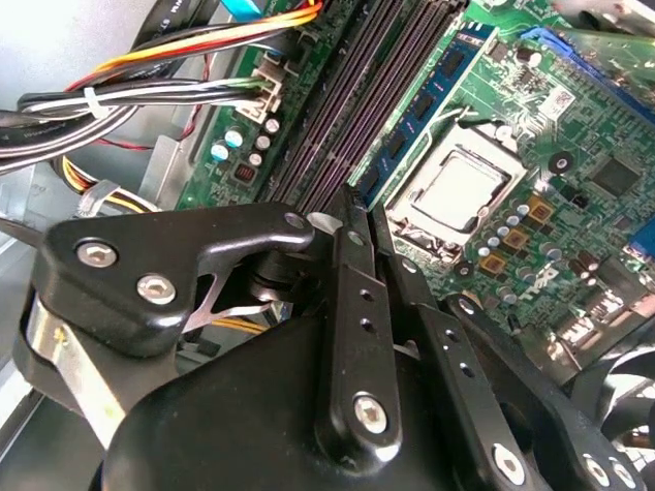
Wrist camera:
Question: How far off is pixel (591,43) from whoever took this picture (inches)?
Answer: Somewhere near 5.5 in.

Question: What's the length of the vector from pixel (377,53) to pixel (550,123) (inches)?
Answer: Somewhere around 3.5 in.

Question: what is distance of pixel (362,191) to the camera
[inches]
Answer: Estimated at 6.8 in.

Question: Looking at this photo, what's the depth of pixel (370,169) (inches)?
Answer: That's 6.9 in.

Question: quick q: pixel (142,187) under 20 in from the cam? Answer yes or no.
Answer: Yes

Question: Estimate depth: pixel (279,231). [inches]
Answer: Its depth is about 4.3 in.

